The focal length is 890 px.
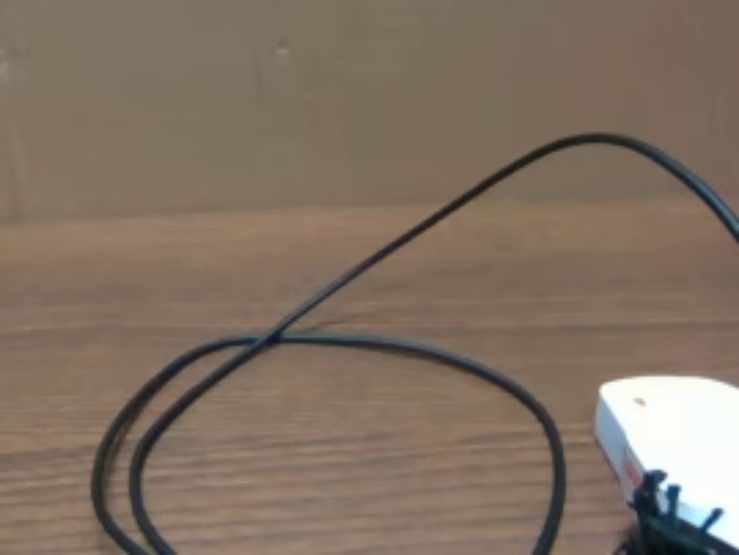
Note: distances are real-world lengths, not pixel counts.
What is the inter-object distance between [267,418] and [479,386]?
105 millimetres

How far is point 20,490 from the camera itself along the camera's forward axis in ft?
1.217

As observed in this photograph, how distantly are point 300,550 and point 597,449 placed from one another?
0.143m

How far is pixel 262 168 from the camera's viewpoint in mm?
626

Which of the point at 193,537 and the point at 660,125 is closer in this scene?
the point at 193,537

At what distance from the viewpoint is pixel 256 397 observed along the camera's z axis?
43.9cm

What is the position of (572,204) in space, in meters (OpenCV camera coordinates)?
(0.135, -0.051, 0.647)

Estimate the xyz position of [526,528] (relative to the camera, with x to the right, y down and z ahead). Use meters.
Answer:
(0.058, 0.098, 0.371)

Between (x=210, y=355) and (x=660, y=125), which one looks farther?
(x=660, y=125)

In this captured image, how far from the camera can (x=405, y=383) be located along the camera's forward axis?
0.454m

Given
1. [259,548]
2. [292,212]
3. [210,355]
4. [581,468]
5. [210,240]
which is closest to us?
[259,548]

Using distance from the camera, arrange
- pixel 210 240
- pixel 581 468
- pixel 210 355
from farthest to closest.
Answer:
pixel 210 240
pixel 210 355
pixel 581 468

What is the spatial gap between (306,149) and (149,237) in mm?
125

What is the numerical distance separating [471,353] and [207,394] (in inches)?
5.45

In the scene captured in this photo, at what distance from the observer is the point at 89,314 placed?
50.4 cm

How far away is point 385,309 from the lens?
0.516 m

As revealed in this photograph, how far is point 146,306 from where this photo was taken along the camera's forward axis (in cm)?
51.3

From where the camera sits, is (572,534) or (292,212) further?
(292,212)

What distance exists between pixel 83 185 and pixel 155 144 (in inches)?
2.43

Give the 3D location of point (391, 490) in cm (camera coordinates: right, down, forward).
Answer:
(0.7, 8.9, 38.5)

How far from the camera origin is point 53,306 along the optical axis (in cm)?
51.0

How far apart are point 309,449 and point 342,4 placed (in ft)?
1.012

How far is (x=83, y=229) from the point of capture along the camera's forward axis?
23.78 inches
